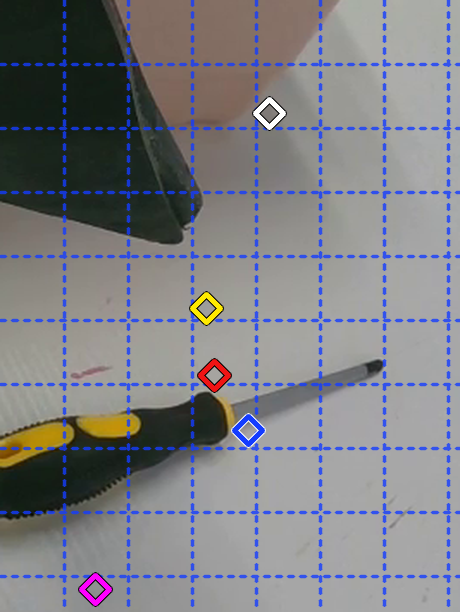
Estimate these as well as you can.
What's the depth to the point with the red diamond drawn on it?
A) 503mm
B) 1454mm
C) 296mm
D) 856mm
C) 296mm
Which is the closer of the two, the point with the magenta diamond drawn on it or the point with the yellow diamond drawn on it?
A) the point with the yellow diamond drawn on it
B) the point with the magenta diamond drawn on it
B) the point with the magenta diamond drawn on it
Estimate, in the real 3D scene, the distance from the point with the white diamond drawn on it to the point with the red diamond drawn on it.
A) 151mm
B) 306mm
A) 151mm
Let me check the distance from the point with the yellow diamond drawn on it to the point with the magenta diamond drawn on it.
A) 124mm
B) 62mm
A) 124mm
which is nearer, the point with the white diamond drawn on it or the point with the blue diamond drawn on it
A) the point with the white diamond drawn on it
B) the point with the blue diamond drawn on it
B) the point with the blue diamond drawn on it
